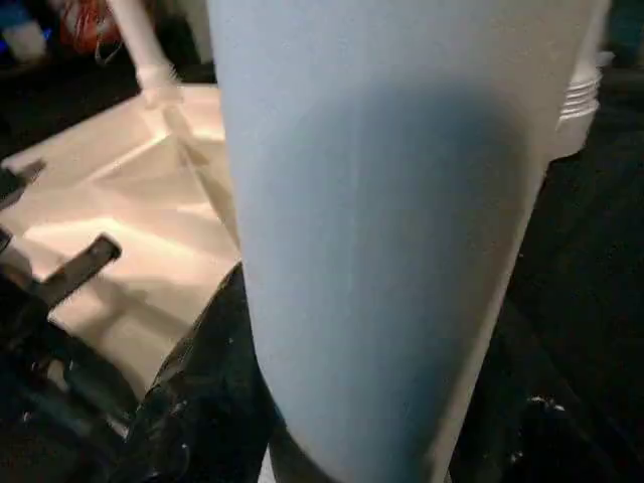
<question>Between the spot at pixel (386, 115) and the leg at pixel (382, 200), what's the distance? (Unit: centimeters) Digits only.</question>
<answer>1.0</answer>
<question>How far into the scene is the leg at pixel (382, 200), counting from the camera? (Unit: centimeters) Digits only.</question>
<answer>4.6</answer>
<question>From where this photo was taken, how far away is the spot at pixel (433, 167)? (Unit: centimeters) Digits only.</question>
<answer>4.4</answer>
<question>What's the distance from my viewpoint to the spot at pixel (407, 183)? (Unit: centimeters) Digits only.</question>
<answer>4.5</answer>
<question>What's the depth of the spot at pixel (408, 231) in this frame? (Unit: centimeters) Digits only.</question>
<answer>4.8</answer>
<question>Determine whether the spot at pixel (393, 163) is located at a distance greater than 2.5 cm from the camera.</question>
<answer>yes</answer>
